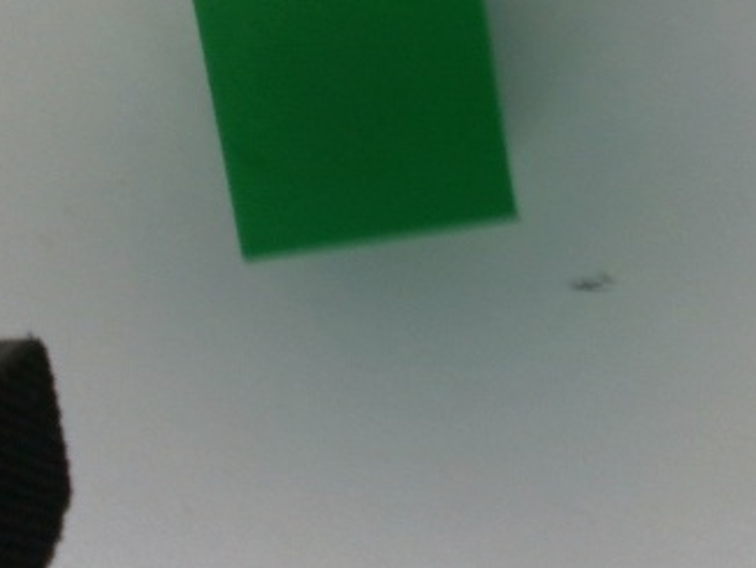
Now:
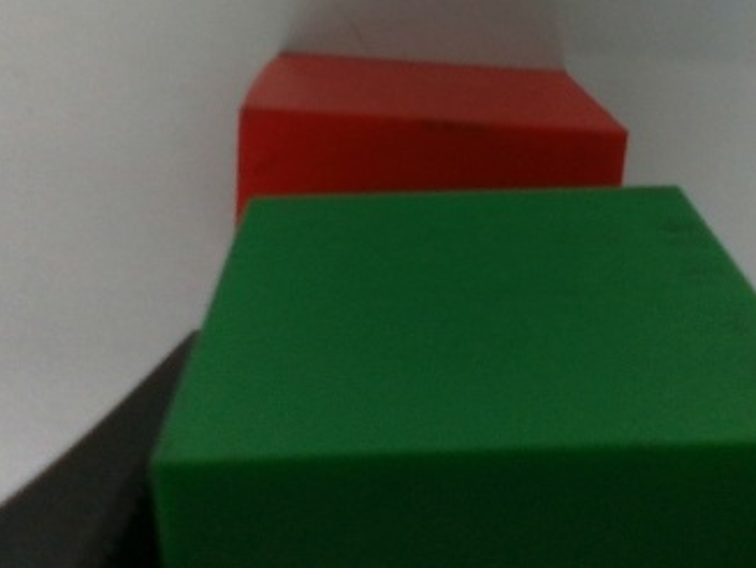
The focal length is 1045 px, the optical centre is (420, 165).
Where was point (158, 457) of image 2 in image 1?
on the gripper
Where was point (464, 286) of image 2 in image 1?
on the gripper
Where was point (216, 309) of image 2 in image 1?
on the gripper
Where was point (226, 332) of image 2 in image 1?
on the gripper
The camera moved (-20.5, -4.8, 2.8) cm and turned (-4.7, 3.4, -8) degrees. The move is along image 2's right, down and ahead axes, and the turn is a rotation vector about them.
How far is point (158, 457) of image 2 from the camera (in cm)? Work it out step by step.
Match in image 1: it moves with the camera, so can't triangulate
Estimated depth ≈ 7.7 cm
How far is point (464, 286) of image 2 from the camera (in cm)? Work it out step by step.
Match in image 1: it moves with the camera, so can't triangulate
Estimated depth ≈ 10.5 cm
